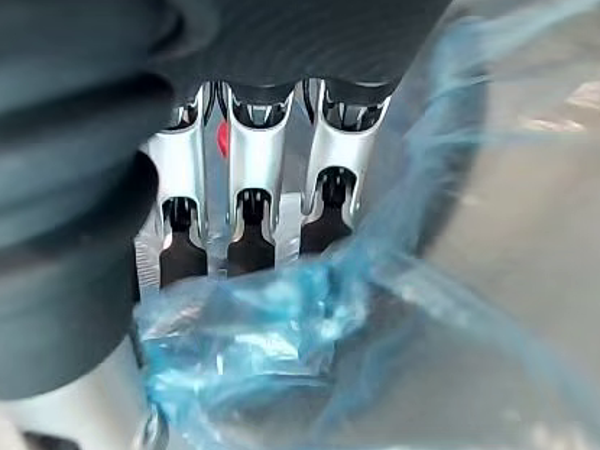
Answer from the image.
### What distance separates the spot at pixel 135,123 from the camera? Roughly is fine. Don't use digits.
six centimetres

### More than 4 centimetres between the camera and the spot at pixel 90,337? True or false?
true

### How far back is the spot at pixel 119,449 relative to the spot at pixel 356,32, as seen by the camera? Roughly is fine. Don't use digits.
three centimetres

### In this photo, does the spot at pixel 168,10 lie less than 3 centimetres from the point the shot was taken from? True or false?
false

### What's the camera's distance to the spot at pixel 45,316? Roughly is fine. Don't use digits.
eight centimetres

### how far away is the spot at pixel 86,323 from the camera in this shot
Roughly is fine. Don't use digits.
nine centimetres

